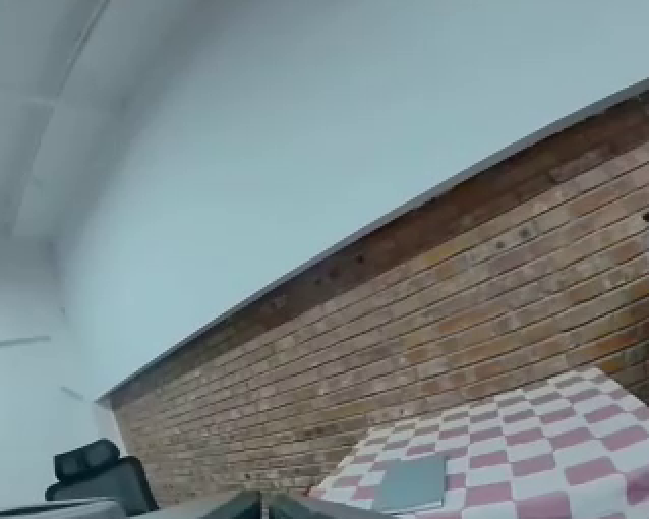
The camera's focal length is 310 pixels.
range to pixel x=190, y=414:
1.56m
depth excess of pixel x=141, y=226 over pixel x=237, y=245:
0.36m
range to pixel x=379, y=82:
1.07m
depth to pixel x=112, y=149:
1.88m
